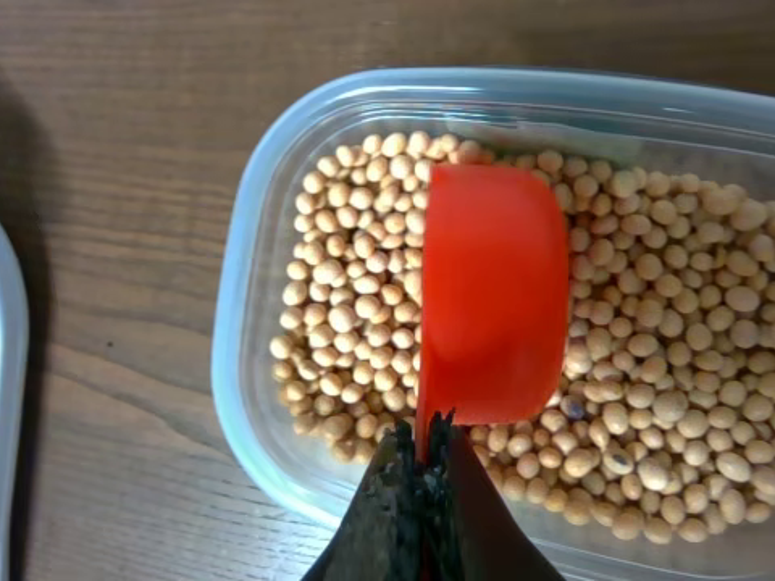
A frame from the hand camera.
Does the red-orange plastic scoop measure less than 50 millimetres from side to side? Yes.
i need the depth for the red-orange plastic scoop
Give it in mm. Answer in a sentence. The estimated depth of the red-orange plastic scoop from the camera is 104 millimetres.
How long is the red-orange plastic scoop physically? Give it in mm. Answer in a sentence. End to end, the red-orange plastic scoop spans about 57 millimetres.
